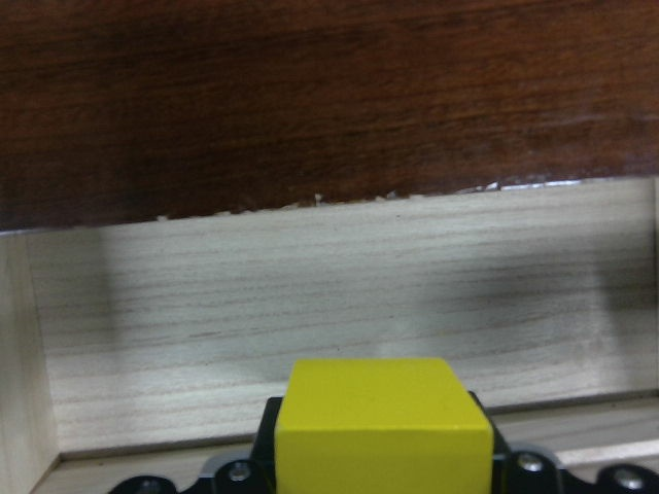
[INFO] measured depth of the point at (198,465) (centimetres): 22
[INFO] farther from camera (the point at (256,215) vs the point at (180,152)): point at (256,215)
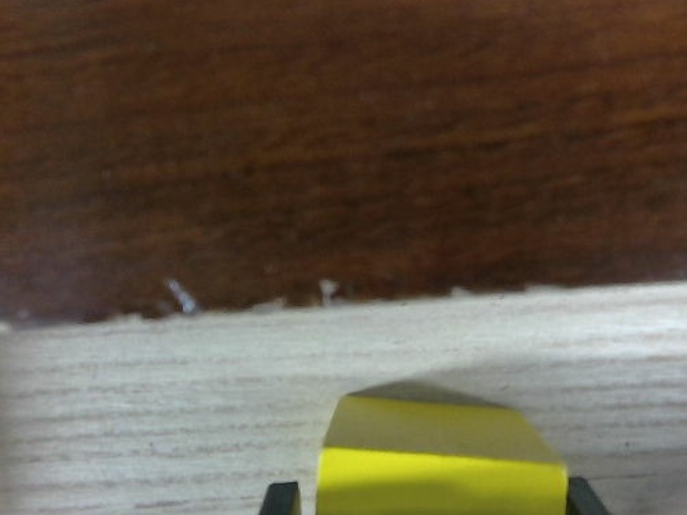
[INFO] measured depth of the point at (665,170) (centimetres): 8
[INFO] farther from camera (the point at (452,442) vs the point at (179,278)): point at (452,442)
